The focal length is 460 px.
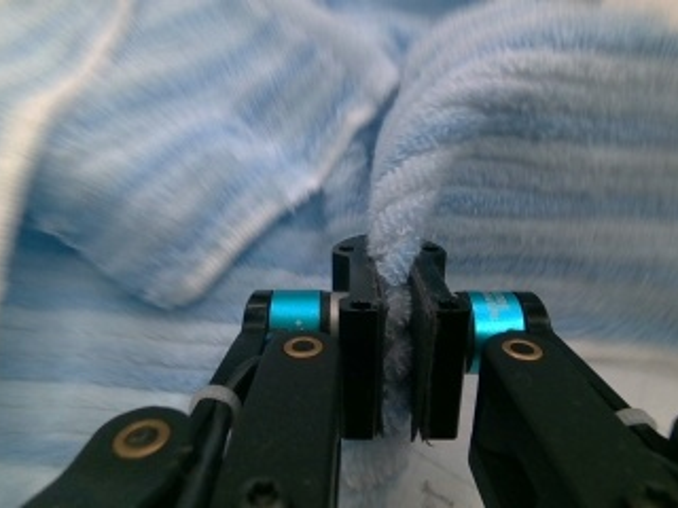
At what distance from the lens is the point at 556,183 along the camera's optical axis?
0.12 metres

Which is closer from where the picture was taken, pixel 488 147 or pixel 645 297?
pixel 488 147

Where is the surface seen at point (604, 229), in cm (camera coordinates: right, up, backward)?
(7.5, 0.7, -13.0)

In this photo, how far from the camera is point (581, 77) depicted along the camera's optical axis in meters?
0.10

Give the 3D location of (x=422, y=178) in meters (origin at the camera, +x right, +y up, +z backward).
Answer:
(0.019, 0.017, -0.103)

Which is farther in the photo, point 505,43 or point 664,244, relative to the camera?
point 664,244

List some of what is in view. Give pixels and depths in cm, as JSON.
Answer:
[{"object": "towel", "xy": [524, 159], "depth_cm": 11.7}]

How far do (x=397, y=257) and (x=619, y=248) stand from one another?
7.7 centimetres

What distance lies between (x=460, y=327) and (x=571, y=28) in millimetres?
69

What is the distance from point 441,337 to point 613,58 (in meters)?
0.07

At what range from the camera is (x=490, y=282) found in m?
0.14

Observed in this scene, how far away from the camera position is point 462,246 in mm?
132

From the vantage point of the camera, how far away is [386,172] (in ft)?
0.34

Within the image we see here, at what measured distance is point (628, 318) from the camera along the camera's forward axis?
140mm

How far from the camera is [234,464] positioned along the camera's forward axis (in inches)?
1.88

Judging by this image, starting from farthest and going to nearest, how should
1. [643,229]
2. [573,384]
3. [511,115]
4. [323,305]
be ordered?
[643,229], [511,115], [323,305], [573,384]

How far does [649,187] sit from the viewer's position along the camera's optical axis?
12.3cm
